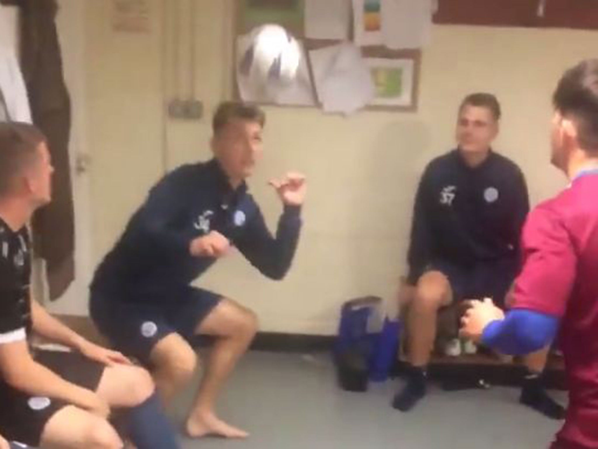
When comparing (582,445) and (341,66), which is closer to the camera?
(582,445)

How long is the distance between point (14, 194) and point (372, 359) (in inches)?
70.9

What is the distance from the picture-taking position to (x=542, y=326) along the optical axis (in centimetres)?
165

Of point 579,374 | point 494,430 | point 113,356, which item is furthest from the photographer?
point 494,430

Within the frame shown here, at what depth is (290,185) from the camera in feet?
9.45

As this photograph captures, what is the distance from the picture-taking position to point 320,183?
12.6 feet

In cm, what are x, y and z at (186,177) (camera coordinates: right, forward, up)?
(-32, 287, 13)

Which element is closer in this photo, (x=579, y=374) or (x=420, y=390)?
(x=579, y=374)

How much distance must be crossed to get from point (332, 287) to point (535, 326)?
2303 millimetres

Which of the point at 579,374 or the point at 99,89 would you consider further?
the point at 99,89

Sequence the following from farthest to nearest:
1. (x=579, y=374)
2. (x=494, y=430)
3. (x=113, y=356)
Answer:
(x=494, y=430), (x=113, y=356), (x=579, y=374)

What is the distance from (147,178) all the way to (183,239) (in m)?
1.12

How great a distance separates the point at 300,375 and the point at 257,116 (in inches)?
46.7

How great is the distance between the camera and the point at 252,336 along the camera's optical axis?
309 centimetres

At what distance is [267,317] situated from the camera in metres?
3.96

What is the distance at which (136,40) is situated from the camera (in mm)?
3732

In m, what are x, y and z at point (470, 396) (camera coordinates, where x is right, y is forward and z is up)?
(0.61, 3.56, -0.61)

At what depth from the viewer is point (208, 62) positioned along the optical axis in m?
3.74

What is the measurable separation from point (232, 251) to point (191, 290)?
34.9 inches

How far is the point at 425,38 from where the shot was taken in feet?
12.1

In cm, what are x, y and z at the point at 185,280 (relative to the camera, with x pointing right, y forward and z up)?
(-34, 296, -17)

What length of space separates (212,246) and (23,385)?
663 millimetres

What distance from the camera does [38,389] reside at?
7.16 ft
